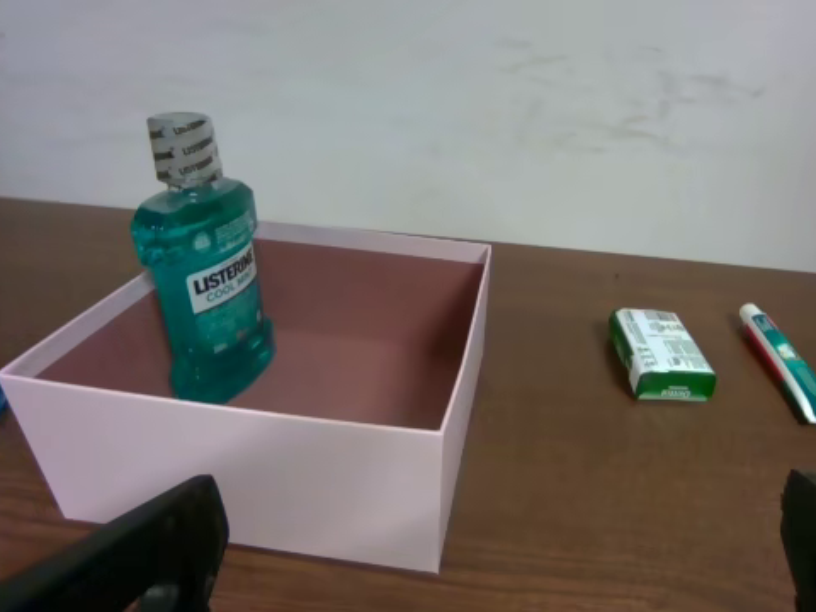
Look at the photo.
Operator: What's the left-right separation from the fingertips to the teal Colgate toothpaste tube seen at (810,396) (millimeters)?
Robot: 229 millimeters to the right
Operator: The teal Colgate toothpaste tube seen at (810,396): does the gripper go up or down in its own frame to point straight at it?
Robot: down
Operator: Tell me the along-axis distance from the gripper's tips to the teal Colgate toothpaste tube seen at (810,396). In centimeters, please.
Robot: 26.1 centimeters
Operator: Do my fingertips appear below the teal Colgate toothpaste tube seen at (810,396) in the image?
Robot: yes
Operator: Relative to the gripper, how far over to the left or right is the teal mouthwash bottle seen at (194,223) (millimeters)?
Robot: 159 millimeters to the left
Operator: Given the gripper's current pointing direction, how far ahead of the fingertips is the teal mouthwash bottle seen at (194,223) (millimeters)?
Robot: 212 millimeters
